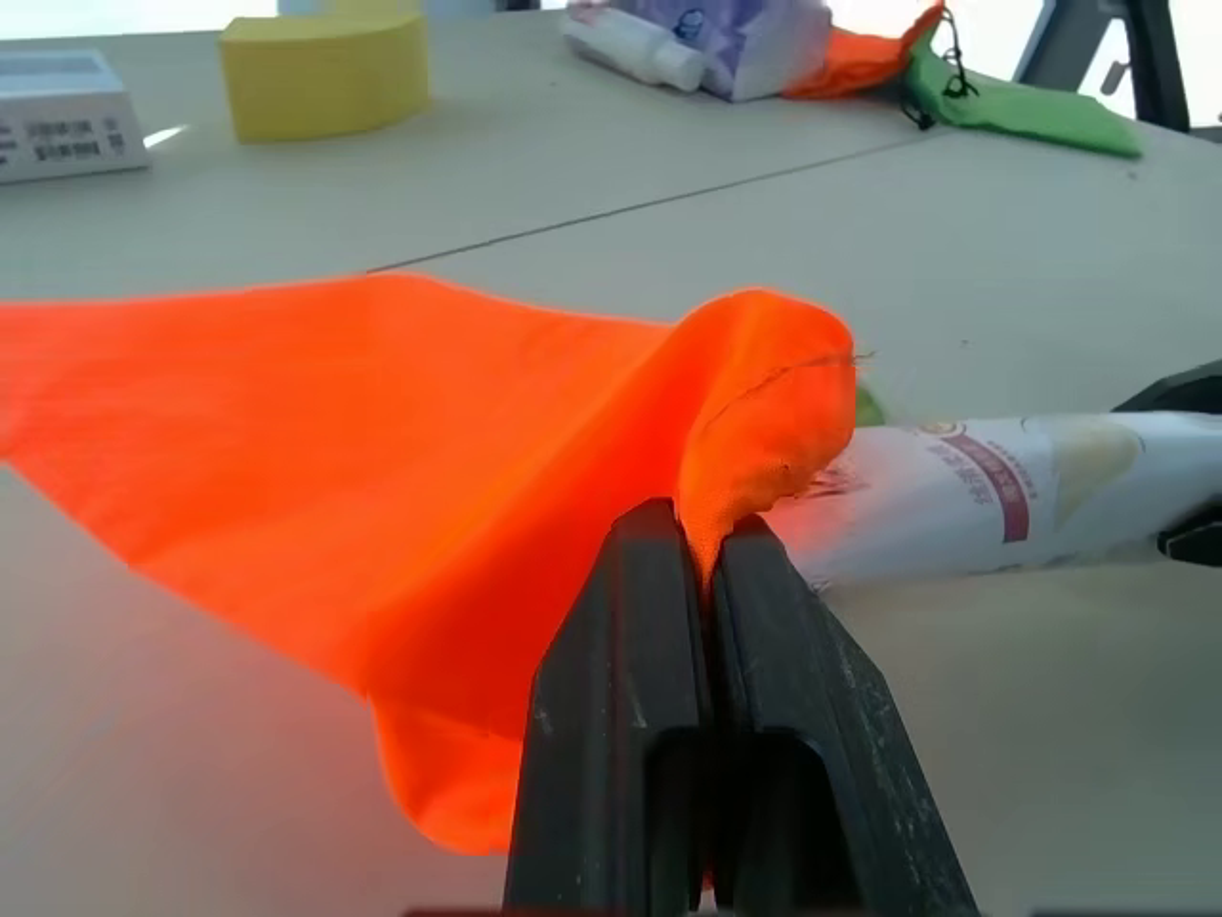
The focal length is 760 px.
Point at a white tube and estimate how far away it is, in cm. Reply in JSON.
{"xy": [965, 497], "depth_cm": 14.0}
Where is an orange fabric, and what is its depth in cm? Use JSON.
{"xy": [860, 62], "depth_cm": 54.0}
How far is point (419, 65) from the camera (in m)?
0.442
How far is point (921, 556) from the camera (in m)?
0.135
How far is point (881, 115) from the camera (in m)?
0.541
